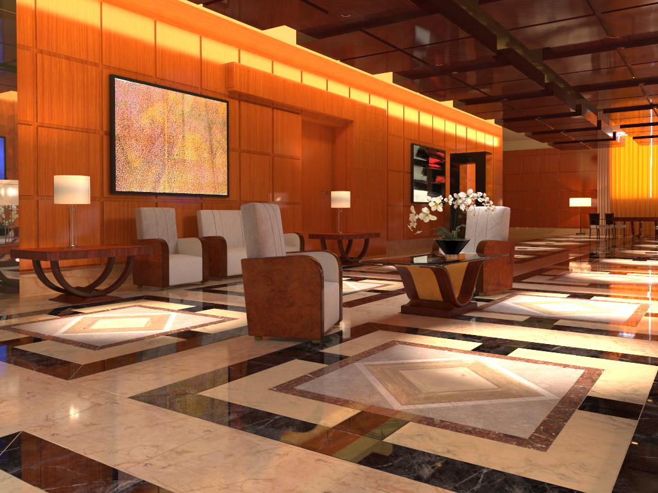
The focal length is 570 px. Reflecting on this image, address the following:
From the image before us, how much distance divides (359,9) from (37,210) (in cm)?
439

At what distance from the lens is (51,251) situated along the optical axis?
536cm

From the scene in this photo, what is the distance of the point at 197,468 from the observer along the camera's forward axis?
1.98 m

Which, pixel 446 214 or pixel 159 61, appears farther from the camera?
pixel 446 214

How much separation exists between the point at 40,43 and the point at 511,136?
2125 centimetres

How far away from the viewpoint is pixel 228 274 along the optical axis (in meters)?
7.57

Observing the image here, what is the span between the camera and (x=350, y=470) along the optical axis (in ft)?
6.41

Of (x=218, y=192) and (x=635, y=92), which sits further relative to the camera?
(x=635, y=92)

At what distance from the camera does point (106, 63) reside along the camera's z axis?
6.90 meters

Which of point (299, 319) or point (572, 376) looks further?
point (299, 319)

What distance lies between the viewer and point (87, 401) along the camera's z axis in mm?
2684

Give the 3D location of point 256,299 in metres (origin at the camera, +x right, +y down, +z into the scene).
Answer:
(-0.50, 0.52, 3.90)

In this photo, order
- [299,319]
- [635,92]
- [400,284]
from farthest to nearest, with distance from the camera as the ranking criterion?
1. [635,92]
2. [400,284]
3. [299,319]

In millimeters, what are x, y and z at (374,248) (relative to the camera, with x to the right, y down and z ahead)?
(957, 529, 12028)

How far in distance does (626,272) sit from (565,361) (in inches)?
232

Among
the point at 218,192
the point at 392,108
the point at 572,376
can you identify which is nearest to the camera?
the point at 572,376

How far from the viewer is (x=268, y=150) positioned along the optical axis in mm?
9393

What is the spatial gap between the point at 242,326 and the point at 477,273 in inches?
87.0

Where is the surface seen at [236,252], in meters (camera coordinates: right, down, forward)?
(-1.26, 0.39, 7.70)

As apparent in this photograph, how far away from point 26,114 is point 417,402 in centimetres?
541

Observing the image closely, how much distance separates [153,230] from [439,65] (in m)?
5.52

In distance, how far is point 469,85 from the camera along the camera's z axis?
10.8m

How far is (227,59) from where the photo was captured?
28.2 feet
